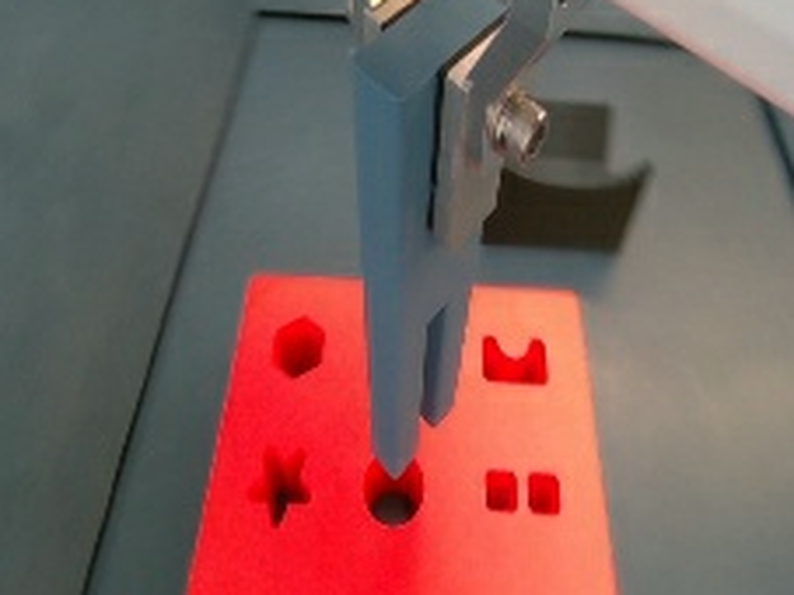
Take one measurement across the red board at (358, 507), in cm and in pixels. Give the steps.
Actual size ≈ 22.9 cm
Opposite edges: (204, 507), (603, 507)
Size in pixels = 603 - 204 = 399 px
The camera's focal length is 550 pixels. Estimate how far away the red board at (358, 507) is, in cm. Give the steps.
Depth = focal length × actual size / size in pixels = 550 × 22.9 / 399 = 31.6 cm
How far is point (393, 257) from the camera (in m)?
0.148
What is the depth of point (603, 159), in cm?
50.1
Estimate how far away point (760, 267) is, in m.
0.456
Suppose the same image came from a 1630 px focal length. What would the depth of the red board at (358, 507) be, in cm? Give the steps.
Depth = focal length × actual size / size in pixels = 1630 × 22.9 / 399 = 93.6 cm
